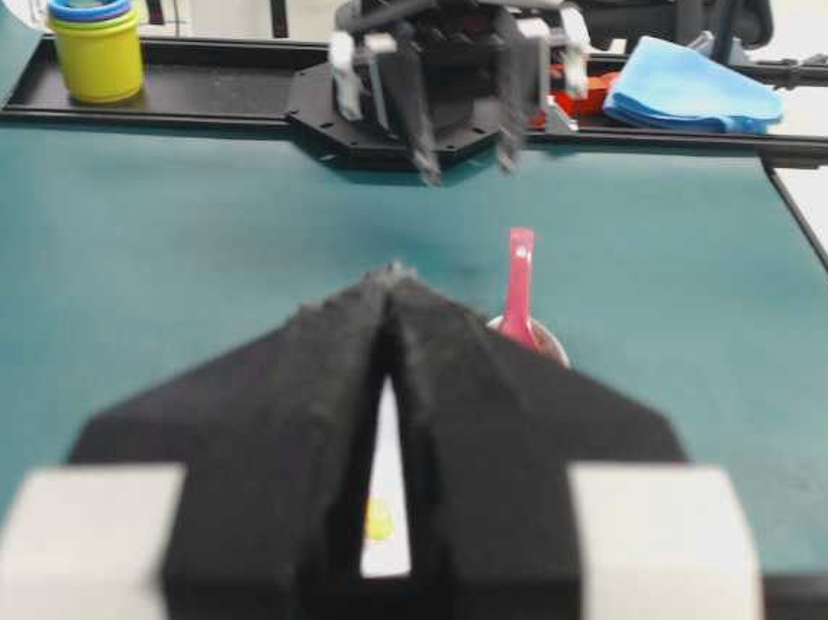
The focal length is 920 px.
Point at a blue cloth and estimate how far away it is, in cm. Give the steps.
Position in the image: (692, 86)
Edges: (618, 75), (782, 116)
Apparent span = √((782 - 618)² + (116 - 75)²) = 169 px
Real span ≈ 15.4 cm
Distance = focal length × real span / apparent span = 920 × 15.4 / 169 = 83.8 cm
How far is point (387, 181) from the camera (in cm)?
75.2
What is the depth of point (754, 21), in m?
1.876
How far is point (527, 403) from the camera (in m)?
0.073
